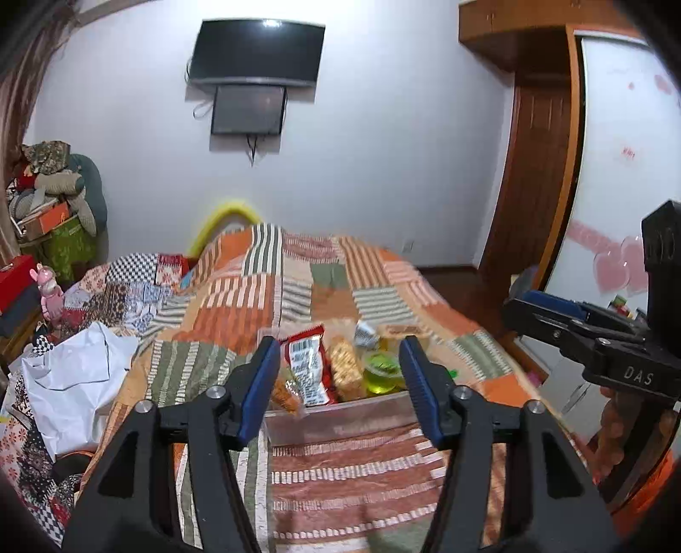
- Of the bed at 341,477 and the point at 481,149, which is a longer way from the camera?
- The point at 481,149
- What is the depth value of the point at 296,263?
- 2.3 ft
- how far away is the point at 441,203 from the camera in this shot
- 6.2 ft
- Tell me the distance from the viewpoint to the point at 304,201.
- 5.1 ft
- Say the depth of the point at 240,81.
- 3.4 ft
- Quick one: the point at 212,350 nearer the lens than the point at 324,132? Write 1 for yes and 0 for no.
- 1
- Next, the distance between the point at 441,203 and the bed at 341,477.
- 6.6 ft
